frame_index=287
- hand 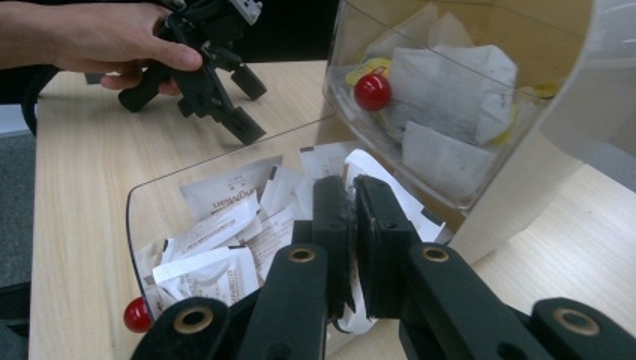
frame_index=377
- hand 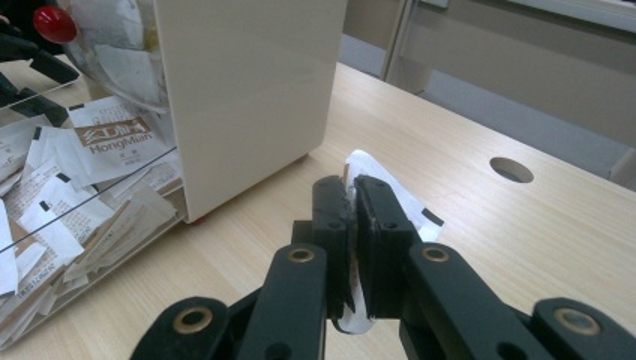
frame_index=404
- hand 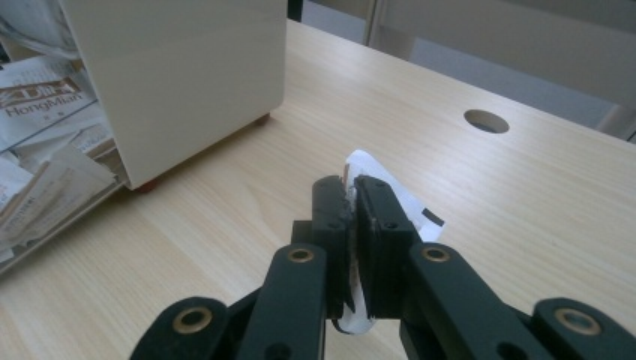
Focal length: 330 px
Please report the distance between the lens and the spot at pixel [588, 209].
11 inches

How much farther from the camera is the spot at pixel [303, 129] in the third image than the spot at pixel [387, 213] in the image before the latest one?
9 inches

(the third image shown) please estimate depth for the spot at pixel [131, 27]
6 inches

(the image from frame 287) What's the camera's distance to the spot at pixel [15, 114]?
42 inches

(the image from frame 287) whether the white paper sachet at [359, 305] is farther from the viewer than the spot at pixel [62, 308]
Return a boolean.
false

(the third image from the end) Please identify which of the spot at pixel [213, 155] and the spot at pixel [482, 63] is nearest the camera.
the spot at pixel [482, 63]

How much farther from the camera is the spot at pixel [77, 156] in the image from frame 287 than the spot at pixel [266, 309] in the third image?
8 inches

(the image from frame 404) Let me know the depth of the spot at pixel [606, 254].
9 inches

